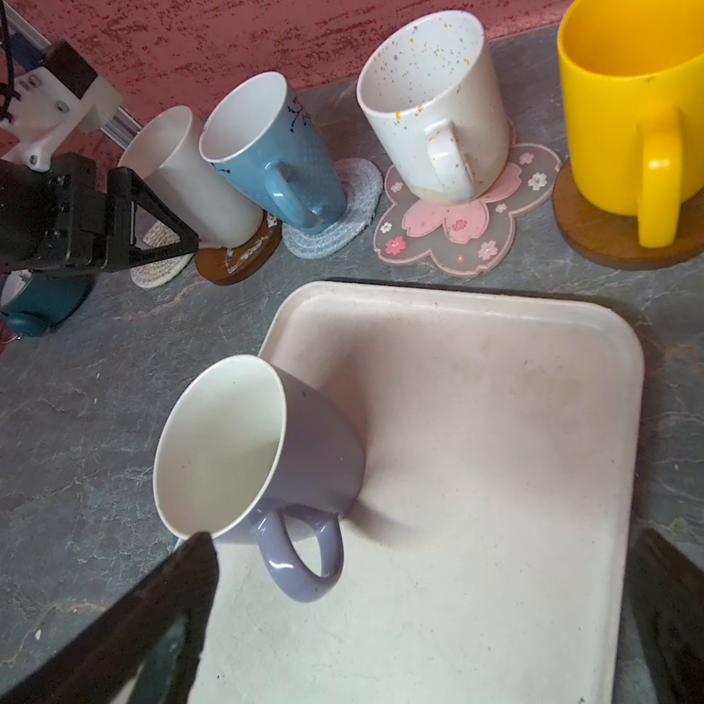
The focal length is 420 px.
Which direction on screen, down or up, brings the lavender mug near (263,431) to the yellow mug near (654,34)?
up

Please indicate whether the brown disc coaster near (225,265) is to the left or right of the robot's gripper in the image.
left

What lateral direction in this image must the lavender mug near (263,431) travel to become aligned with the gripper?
right

